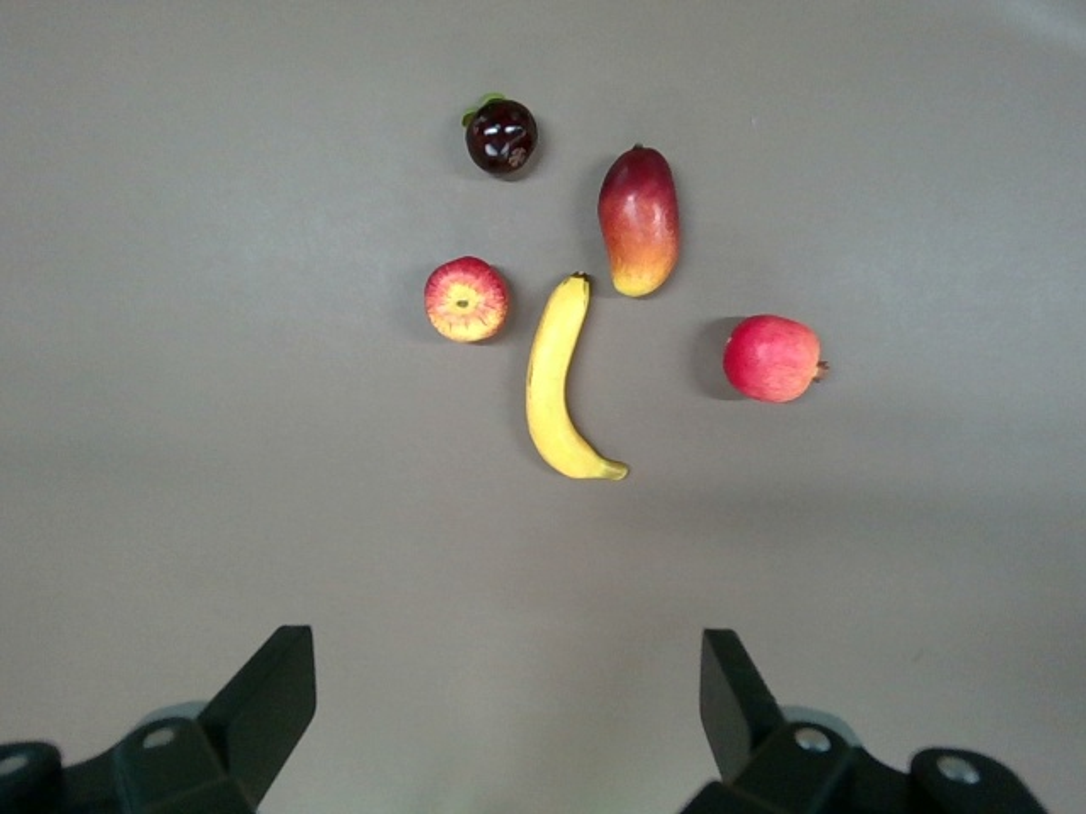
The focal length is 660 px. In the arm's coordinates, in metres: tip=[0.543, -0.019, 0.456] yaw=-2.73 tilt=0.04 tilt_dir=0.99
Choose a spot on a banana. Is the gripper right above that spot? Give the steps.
Banana: at (555, 436)
Spot straight below the gripper: (553, 430)
Offset right in the picture ≈ 0.001 m
Offset up in the picture ≈ -0.005 m
Picture right, in the arm's axes = (cos(yaw), sin(yaw)) = (cos(-2.73), sin(-2.73)) = (-0.916, -0.400)
Picture up, in the arm's axes = (-sin(yaw), cos(yaw)) = (0.400, -0.916)
Move = offset right * picture right + offset up * picture up = 0.001 * (-0.916, -0.400) + (-0.005) * (0.400, -0.916) = (-0.003, 0.004) m
New position = tip + move = (0.543, -0.019) + (-0.003, 0.004) = (0.540, -0.015) m
Distance to move = sqrt((-0.003)^2 + 0.004^2) = 0.005 m
Lined up (within 0.02 m)? 0.005 < 0.02, so yes
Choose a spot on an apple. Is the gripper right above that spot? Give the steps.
Apple: at (465, 295)
Spot straight below the gripper: (553, 430)
Offset right in the picture ≈ -0.070 m
Offset up in the picture ≈ 0.119 m
Picture right, in the arm's axes = (cos(yaw), sin(yaw)) = (cos(-2.73), sin(-2.73)) = (-0.916, -0.400)
Picture up, in the arm's axes = (-sin(yaw), cos(yaw)) = (0.400, -0.916)
Move = offset right * picture right + offset up * picture up = -0.070 * (-0.916, -0.400) + 0.119 * (0.400, -0.916) = (0.112, -0.081) m
New position = tip + move = (0.543, -0.019) + (0.112, -0.081) = (0.655, -0.100) m
Distance to move = sqrt(0.112^2 + (-0.081)^2) = 0.138 m
Lined up (within 0.02 m)? 0.138 >= 0.02, so no
